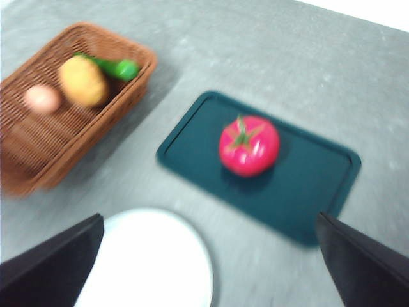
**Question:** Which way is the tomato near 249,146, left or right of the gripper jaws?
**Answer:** Right.

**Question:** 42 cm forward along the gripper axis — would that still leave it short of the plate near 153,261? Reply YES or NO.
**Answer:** NO.

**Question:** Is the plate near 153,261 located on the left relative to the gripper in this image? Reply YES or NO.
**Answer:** YES.

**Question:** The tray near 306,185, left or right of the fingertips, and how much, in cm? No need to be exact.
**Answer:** Right: 13 cm.

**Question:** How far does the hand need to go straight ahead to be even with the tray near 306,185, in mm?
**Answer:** ~248 mm.

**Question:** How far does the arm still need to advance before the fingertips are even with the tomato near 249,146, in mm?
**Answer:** ~233 mm.

